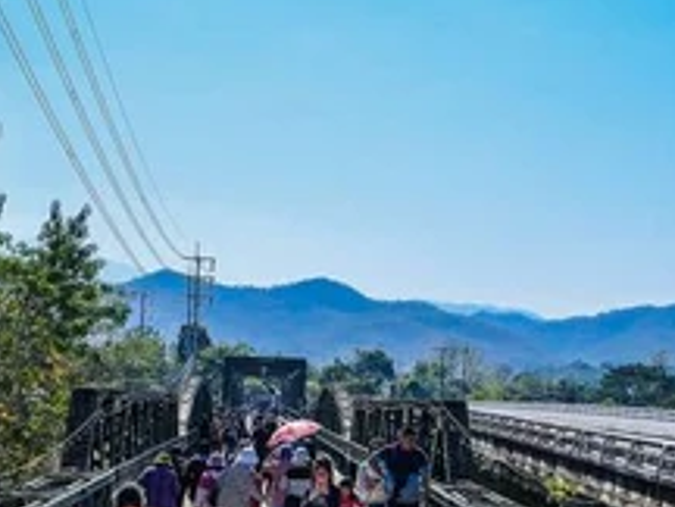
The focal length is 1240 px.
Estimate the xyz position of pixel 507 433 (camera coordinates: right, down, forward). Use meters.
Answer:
(6.05, 6.40, 43.69)

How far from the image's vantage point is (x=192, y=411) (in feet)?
133

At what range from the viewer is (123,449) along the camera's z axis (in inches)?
875

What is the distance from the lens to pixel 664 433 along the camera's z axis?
4446 cm

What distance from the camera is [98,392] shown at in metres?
19.1

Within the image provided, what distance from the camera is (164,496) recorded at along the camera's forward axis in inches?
556

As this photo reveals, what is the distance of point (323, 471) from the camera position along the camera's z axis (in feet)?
40.4

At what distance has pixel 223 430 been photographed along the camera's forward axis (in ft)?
132

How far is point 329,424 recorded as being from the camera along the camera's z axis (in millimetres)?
51057

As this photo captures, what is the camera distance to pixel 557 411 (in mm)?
65814
